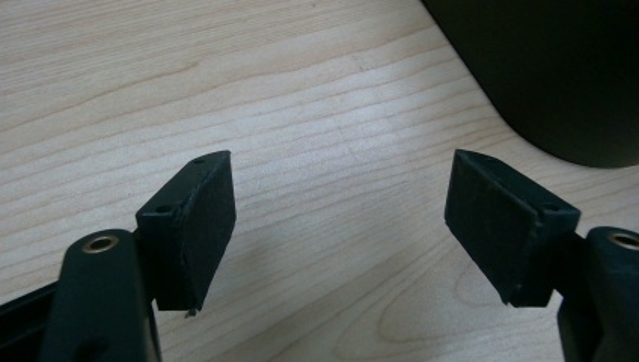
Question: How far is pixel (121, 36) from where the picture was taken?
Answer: 150 millimeters

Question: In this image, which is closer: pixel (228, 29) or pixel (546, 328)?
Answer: Pixel (546, 328)

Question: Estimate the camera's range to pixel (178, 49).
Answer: 149 millimeters

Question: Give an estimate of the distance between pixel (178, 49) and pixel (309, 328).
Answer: 132 millimeters

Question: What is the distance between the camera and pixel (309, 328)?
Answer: 104 millimeters

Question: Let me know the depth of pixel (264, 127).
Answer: 134 millimeters

